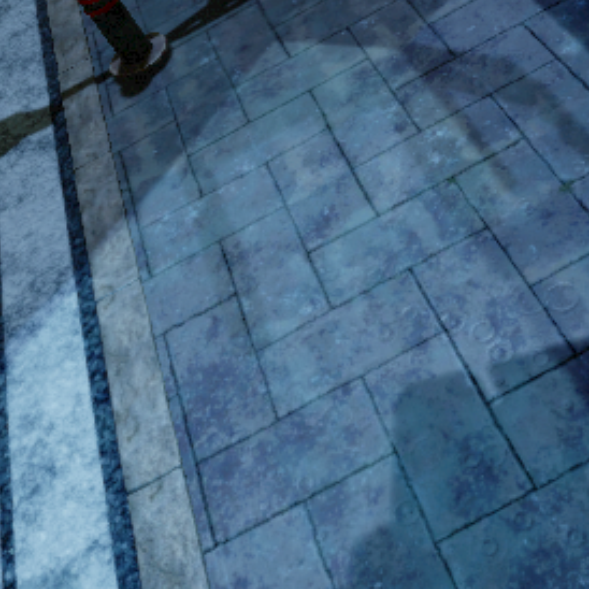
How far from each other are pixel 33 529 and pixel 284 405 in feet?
4.22

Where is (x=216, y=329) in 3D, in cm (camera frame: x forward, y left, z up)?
(355, 36, -19)

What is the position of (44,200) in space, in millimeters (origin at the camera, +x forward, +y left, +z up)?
(4910, 1562, 575)

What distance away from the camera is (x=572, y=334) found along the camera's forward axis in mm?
2663

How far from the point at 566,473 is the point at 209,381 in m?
1.73

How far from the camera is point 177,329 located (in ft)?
12.0

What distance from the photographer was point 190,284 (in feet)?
12.5

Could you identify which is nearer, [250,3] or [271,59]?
[271,59]

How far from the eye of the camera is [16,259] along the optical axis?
462cm

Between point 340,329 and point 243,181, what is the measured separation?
1324 millimetres

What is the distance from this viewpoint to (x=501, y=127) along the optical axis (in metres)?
3.52

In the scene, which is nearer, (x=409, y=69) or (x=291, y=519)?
(x=291, y=519)

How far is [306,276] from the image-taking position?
350 centimetres

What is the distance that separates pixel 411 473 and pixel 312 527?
45cm

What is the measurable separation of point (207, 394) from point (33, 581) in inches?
42.5

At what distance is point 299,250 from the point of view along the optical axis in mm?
3624

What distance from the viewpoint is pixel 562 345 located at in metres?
2.66

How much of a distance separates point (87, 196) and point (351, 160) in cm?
177

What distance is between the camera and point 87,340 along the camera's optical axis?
396 cm

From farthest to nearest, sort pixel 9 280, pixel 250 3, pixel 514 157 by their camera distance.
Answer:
pixel 250 3, pixel 9 280, pixel 514 157

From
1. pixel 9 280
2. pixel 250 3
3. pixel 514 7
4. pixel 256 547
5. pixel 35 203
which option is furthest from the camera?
pixel 250 3

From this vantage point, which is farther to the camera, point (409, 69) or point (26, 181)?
point (26, 181)

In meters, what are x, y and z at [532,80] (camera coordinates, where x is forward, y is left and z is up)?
(3.63, -1.28, 1.14)
